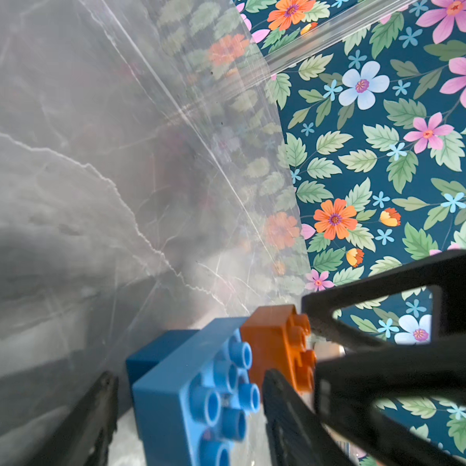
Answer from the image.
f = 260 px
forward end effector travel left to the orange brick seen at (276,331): 13 millimeters.
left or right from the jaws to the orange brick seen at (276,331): Right.
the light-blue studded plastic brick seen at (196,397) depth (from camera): 69 millimeters.
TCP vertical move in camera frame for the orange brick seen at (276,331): Up.
